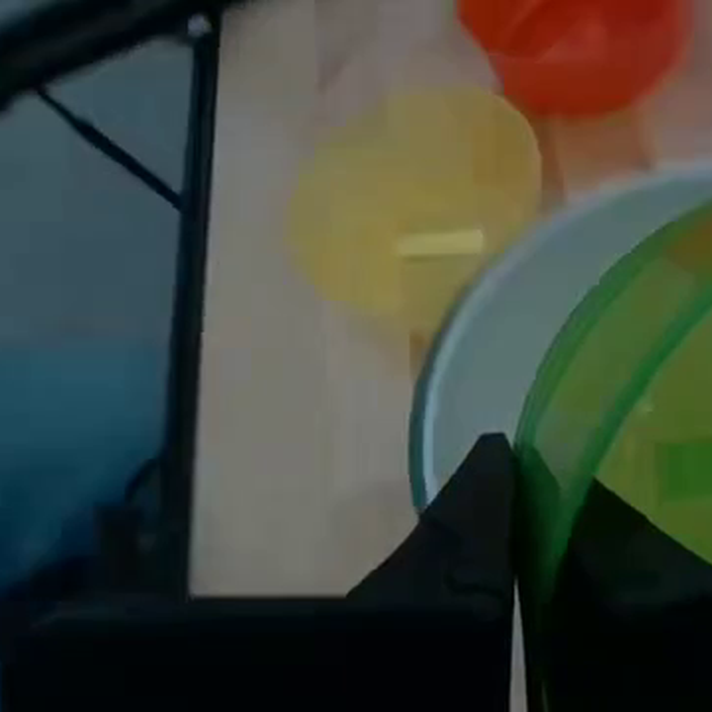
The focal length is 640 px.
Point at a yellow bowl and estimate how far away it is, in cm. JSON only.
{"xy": [422, 178], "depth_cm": 34.5}
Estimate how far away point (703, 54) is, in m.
0.321
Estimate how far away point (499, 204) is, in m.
0.321
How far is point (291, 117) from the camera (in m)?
0.404
